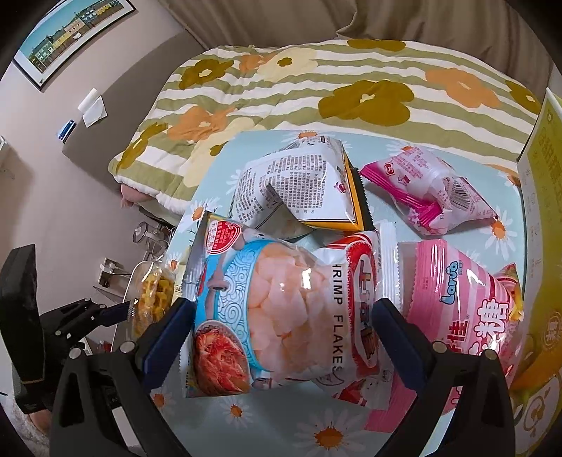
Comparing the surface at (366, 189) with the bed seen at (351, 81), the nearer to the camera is the surface at (366, 189).
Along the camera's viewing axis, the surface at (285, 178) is 14.2cm out.
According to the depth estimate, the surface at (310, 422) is 12.9cm from the camera.
